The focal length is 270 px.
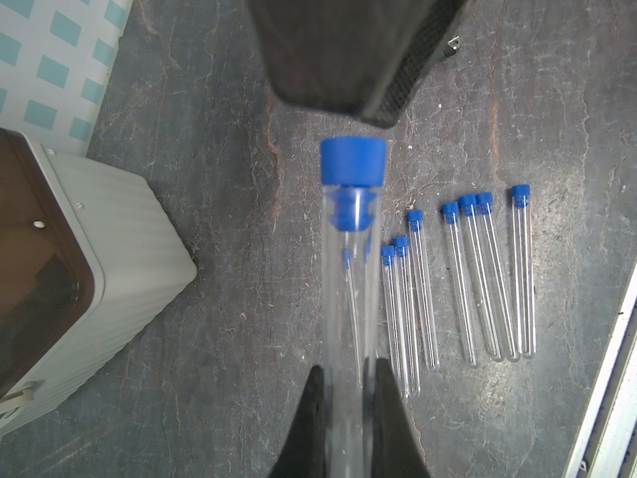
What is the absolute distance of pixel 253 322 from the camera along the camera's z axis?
0.348 metres

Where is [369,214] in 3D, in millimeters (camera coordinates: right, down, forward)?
(13, -6, 63)

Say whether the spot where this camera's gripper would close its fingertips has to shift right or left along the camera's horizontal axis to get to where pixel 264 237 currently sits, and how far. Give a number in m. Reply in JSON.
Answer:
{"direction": "left", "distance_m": 0.076}

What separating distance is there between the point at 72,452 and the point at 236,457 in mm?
270

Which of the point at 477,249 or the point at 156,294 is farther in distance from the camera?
the point at 156,294

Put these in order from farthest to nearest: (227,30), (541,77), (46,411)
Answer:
(46,411) > (227,30) > (541,77)

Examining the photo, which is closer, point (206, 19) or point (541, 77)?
point (541, 77)

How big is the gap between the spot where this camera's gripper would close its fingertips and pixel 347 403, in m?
0.022

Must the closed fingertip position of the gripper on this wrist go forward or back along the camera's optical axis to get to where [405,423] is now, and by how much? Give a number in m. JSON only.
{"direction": "back", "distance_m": 0.035}

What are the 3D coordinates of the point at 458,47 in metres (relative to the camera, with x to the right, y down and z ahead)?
(0.149, -0.191, 0.266)

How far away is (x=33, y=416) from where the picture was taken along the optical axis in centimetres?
38.9

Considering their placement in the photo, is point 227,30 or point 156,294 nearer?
point 156,294

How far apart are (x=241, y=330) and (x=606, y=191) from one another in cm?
42.4

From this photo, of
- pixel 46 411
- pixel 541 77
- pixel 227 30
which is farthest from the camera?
pixel 46 411

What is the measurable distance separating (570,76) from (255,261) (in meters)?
0.397

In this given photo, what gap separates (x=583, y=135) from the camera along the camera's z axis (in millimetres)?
239

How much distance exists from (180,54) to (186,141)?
12.0cm

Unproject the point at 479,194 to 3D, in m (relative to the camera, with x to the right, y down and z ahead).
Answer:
(0.166, -0.043, 0.257)

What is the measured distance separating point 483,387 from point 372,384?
26.9 cm

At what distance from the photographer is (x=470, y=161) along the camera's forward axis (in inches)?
10.70

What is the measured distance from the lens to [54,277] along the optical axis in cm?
22.8

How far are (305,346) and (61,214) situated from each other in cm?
26.0

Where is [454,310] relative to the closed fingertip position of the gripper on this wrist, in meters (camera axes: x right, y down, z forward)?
(0.136, 0.024, 0.177)

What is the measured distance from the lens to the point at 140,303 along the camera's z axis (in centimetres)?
31.1

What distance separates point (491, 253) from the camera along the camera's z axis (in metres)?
0.262

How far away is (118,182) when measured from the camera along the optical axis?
0.346 meters

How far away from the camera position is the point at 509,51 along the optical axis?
26.2cm
